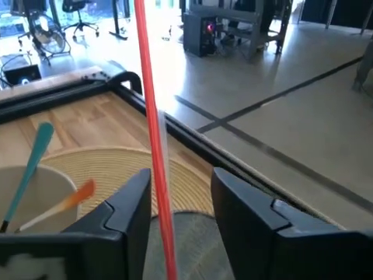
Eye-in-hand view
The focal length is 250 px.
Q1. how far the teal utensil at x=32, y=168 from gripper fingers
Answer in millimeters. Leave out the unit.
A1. 230

